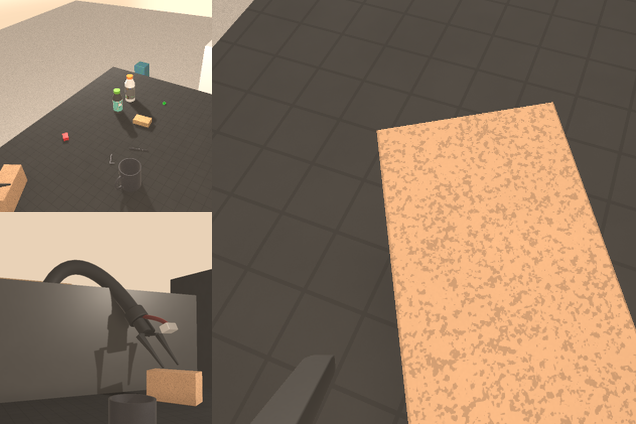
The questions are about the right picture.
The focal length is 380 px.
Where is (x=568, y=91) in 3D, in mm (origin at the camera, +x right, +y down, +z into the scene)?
(95, -79, 240)

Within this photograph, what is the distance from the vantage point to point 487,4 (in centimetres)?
28.0

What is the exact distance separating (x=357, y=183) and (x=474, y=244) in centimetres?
12.8

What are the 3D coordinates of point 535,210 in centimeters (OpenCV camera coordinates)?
(3.6, -0.1, 11.8)

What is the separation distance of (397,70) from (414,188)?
0.533 feet

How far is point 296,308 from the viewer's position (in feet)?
0.66

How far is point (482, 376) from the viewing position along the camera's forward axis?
10.0 centimetres

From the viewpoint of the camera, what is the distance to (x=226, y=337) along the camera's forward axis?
20.1 cm

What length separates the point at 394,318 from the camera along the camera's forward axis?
19.4 cm

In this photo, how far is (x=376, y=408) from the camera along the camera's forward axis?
0.587 feet

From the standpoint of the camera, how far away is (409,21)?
0.918 feet

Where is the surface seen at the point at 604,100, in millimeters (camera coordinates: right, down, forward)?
(116, -71, 234)

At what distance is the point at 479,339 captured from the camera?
0.342 ft

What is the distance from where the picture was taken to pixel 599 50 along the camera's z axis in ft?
0.82
